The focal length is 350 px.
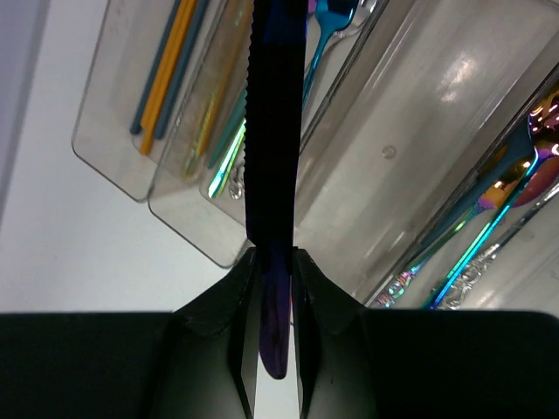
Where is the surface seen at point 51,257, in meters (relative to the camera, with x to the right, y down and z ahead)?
(-0.259, 0.057, 0.391)

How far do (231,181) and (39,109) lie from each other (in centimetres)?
23.1

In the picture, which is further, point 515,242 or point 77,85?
point 77,85

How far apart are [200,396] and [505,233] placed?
0.219 metres

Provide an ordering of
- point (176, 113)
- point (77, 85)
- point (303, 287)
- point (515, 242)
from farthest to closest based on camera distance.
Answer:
point (77, 85), point (176, 113), point (515, 242), point (303, 287)

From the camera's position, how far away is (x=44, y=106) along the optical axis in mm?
344

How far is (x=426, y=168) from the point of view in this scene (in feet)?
0.726

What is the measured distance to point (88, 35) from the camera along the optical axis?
0.304 meters

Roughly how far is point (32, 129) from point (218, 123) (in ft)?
0.747

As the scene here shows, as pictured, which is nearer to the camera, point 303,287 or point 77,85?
point 303,287

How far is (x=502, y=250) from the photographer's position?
212 mm

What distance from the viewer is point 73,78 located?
1.052 ft

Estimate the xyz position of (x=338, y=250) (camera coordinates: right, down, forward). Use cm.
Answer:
(4.6, 3.2, 25.6)

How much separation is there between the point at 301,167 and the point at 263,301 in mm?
132

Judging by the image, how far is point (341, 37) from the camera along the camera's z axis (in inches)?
8.82

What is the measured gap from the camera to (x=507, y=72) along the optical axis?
0.637 ft

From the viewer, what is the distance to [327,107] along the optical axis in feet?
0.779
